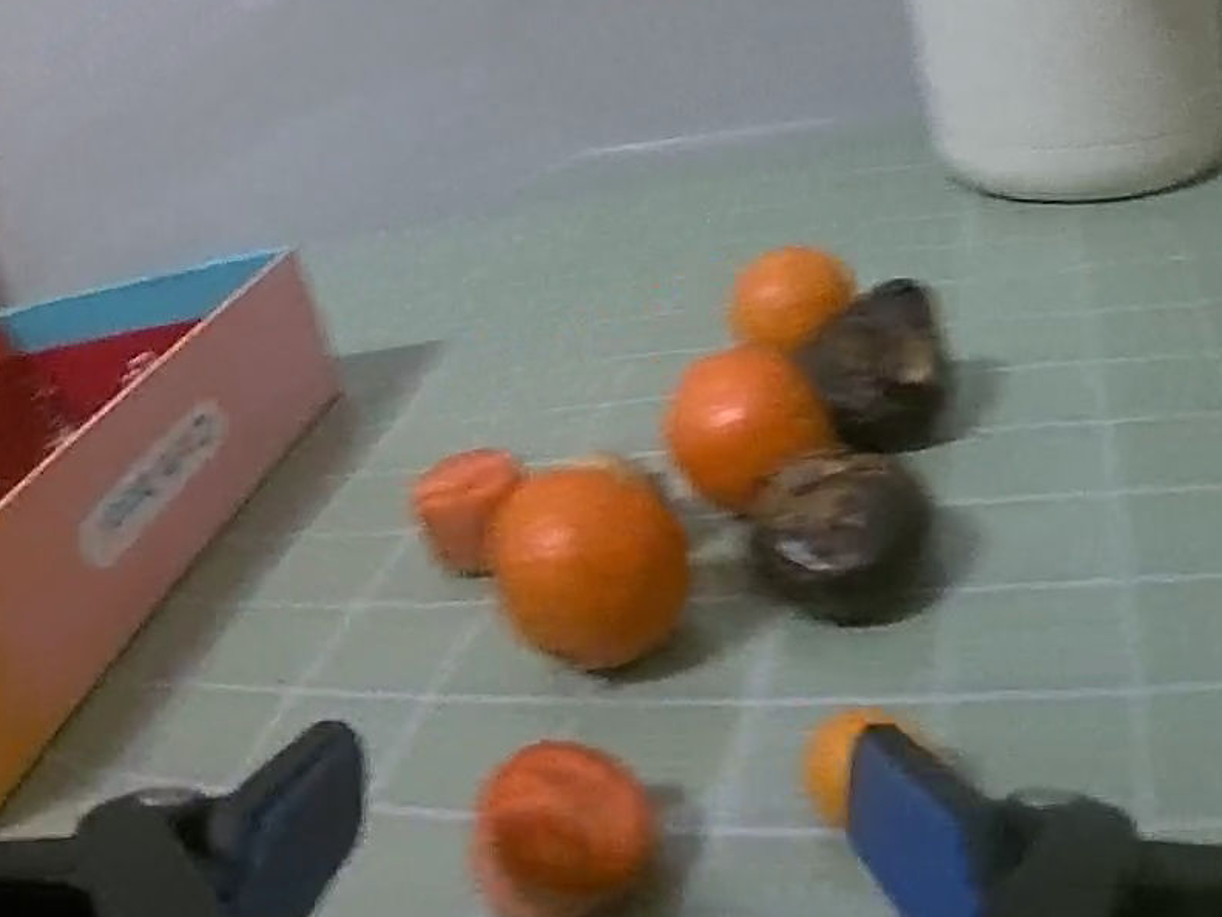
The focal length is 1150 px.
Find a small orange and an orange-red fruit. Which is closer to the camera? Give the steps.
Small orange: pixel (742, 409), depth ≈ 26.0 cm
Orange-red fruit: pixel (588, 548), depth ≈ 22.3 cm
Compare the depths: 22.3 < 26.0
Answer: orange-red fruit
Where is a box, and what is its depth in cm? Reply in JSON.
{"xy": [5, 514], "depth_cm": 25.7}
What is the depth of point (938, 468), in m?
0.28
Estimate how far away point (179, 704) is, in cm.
27.0
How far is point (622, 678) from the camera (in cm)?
23.9
